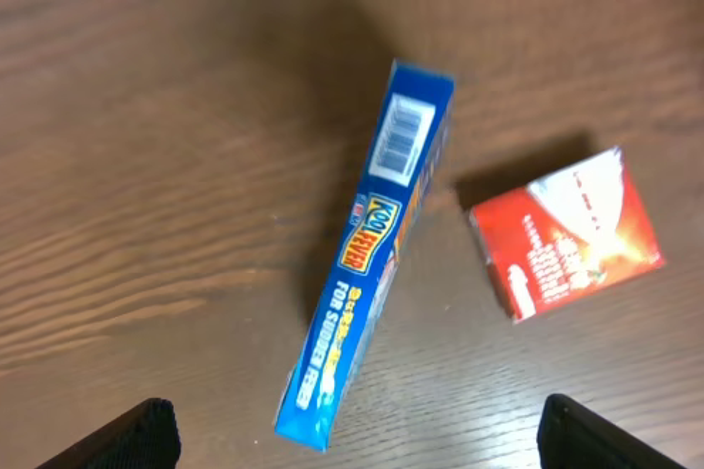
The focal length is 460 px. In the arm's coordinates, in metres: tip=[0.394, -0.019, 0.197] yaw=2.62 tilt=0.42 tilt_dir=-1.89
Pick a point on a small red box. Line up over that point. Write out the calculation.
Small red box: pixel (565, 229)
Going straight down, the gripper lands at: (365, 325)
Error right in the picture ≈ 0.106 m
Error up in the picture ≈ 0.042 m
Picture right, in the arm's axes = (cos(yaw), sin(yaw)) = (cos(2.62), sin(2.62)) = (-0.867, 0.498)
Picture up, in the arm's axes = (-sin(yaw), cos(yaw)) = (-0.498, -0.867)
Move = error right · picture right + error up · picture up = 0.106 · (-0.867, 0.498) + 0.042 · (-0.498, -0.867) = (-0.113, 0.016) m
Goal = tip + move = (0.394, -0.019) + (-0.113, 0.016) = (0.281, -0.003) m
Distance to move = √((-0.113)² + 0.016²) = 0.114 m
Already lined up (within 0.02 m)? 0.114 ≥ 0.02, so no
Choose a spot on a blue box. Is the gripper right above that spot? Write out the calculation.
Blue box: pixel (410, 135)
Going straight down, the gripper lands at: (365, 325)
Error right in the picture ≈ 0.018 m
Error up in the picture ≈ 0.079 m
Picture right, in the arm's axes = (cos(yaw), sin(yaw)) = (cos(2.62), sin(2.62)) = (-0.867, 0.498)
Picture up, in the arm's axes = (-sin(yaw), cos(yaw)) = (-0.498, -0.867)
Move = error right · picture right + error up · picture up = 0.018 · (-0.867, 0.498) + 0.079 · (-0.498, -0.867) = (-0.055, -0.060) m
Goal = tip + move = (0.394, -0.019) + (-0.055, -0.060) = (0.339, -0.079) m
Distance to move = √((-0.055)² + (-0.060)²) = 0.081 m
Lined up (within 0.02 m)? 0.081 ≥ 0.02, so no
